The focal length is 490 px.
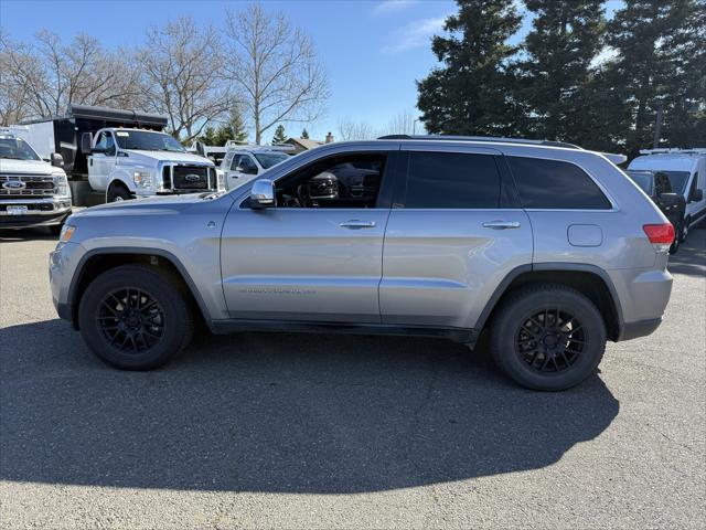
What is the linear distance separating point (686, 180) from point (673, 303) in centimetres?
733

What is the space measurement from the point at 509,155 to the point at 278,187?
71.5 inches

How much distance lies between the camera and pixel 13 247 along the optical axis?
365 inches

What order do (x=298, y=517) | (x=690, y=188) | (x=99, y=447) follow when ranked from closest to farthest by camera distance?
(x=298, y=517)
(x=99, y=447)
(x=690, y=188)

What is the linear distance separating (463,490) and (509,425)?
31.4 inches

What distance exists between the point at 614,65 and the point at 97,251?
28685 mm

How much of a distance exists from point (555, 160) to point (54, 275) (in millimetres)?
4065

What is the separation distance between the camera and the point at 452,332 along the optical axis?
147 inches

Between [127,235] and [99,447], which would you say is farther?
[127,235]

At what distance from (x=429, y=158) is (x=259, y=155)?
12.0 meters

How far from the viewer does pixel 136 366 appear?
12.8 ft

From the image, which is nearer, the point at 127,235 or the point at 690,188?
the point at 127,235

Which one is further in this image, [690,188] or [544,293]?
[690,188]

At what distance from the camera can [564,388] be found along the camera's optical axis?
3.76 meters

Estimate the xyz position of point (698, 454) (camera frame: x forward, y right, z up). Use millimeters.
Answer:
(3006, 2109, -1153)

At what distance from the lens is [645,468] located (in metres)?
2.85

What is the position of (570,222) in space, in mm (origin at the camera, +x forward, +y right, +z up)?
(3605, 1593, 311)

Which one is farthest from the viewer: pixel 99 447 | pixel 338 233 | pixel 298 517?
pixel 338 233

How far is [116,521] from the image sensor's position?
2336mm

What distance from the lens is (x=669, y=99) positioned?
83.0 ft

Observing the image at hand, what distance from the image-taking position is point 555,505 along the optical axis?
2.52 meters

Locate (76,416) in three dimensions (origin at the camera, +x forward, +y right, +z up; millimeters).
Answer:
(3238, -1815, -996)

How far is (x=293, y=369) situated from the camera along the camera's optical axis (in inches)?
160
